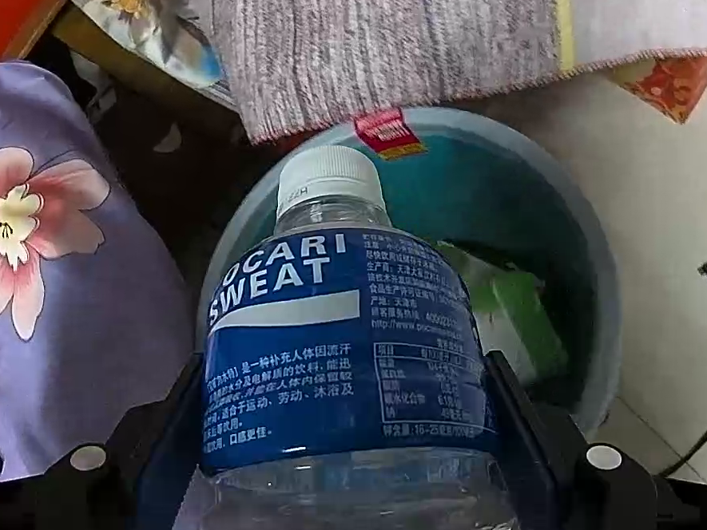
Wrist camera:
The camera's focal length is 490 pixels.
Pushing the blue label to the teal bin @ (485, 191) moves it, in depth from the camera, farther
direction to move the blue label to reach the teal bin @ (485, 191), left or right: right
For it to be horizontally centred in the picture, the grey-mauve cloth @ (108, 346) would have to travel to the right.
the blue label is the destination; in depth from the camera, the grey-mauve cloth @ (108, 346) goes closer
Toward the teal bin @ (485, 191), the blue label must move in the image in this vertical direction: up.
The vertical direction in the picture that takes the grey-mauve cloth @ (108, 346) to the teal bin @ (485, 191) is up.
